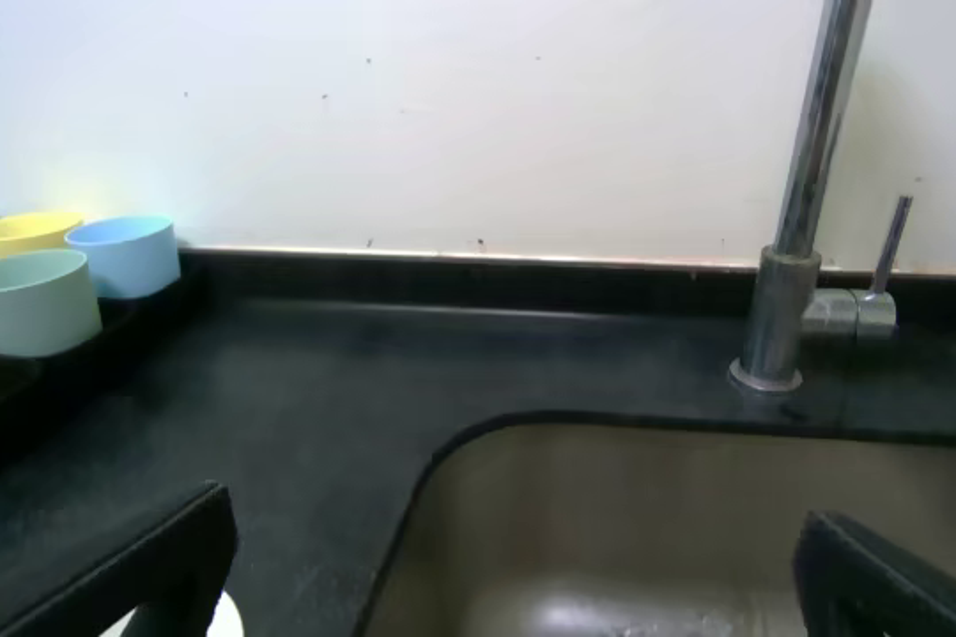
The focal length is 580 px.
(1) how far is the faucet at (797,308) off the gripper centerline, left or right? Answer in a sentence.
Solution: The arm's lateral step to align the jaws with the faucet at (797,308) is 17.8 centimeters right.
(2) From the fingertips, how far forward (along the gripper axis) is the cup at (27,292)? Answer in a sentence.
Solution: The remaining forward travel before the fingers are even with the cup at (27,292) is 25.6 centimeters.
(3) Compute the distance along the gripper's forward axis from the finger tips to the faucet at (797,308). Answer in a sentence.
Solution: The fingertips would draw even with the faucet at (797,308) after a forward move of 26.8 centimeters.
(4) quick check: the cup at (27,292) left or right of the tool tip
Answer in a sentence.
Solution: The side of the gripper that the cup at (27,292) is on is the left.
